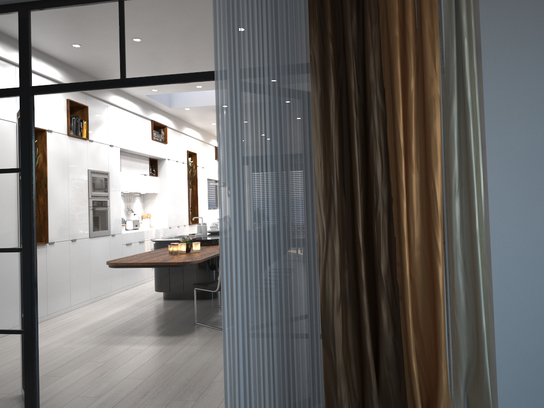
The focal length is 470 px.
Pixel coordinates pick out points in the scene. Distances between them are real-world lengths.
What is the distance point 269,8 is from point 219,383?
267 centimetres

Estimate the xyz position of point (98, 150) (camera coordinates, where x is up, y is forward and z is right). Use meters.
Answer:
(0.63, 7.22, -2.66)

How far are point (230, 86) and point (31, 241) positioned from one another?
165 centimetres

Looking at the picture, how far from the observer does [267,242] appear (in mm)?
2477

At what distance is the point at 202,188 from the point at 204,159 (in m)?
0.81

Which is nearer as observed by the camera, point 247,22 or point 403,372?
point 403,372

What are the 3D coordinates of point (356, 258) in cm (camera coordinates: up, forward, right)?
(-33, 230, 41)

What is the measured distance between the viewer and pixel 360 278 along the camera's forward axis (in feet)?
7.43

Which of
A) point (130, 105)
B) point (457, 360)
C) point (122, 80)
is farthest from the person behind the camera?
point (130, 105)

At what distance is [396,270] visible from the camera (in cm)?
232

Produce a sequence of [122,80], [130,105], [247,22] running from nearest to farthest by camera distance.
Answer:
[247,22] → [122,80] → [130,105]

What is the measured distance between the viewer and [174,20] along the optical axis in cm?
289

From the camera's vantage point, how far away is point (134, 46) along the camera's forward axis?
2.93m

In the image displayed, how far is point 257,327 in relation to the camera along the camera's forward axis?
250cm

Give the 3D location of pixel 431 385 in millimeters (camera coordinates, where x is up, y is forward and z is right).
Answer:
(-928, 2250, 763)

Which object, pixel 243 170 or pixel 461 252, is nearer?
pixel 461 252

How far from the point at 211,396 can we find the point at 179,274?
11.7ft

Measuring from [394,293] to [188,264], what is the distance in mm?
2966

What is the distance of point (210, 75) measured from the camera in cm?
283

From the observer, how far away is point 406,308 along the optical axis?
7.33 ft

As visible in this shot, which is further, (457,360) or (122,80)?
(122,80)

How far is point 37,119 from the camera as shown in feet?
19.1

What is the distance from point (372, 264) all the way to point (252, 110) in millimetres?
1009
